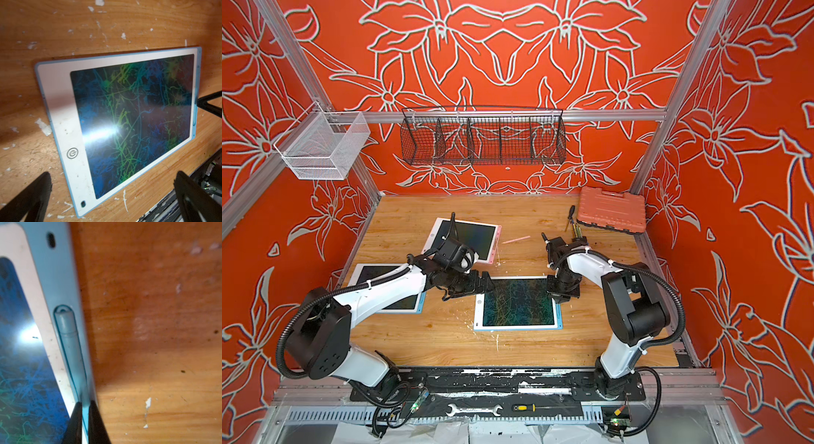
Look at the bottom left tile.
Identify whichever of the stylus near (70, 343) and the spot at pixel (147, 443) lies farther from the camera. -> spot at pixel (147, 443)
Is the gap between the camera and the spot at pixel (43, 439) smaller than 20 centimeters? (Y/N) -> Y
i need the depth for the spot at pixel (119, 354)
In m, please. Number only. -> 0.083
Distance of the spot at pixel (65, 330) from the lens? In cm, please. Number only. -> 6.7
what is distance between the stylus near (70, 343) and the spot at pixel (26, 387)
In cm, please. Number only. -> 5.3
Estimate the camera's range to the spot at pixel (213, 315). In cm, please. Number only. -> 7.5
